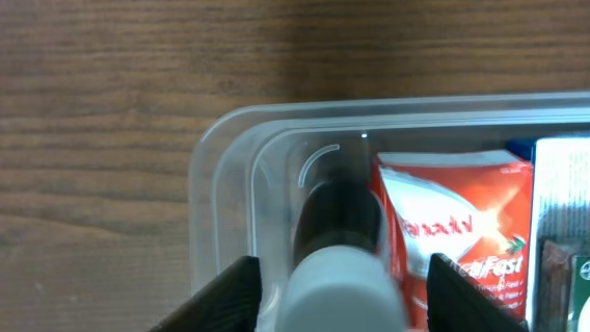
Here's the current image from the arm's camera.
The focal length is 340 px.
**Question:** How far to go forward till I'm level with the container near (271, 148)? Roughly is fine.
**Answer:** Approx. 99 mm

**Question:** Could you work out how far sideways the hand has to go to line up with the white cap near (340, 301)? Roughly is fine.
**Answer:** Right: 2 mm

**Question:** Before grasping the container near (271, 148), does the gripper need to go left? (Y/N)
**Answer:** Y

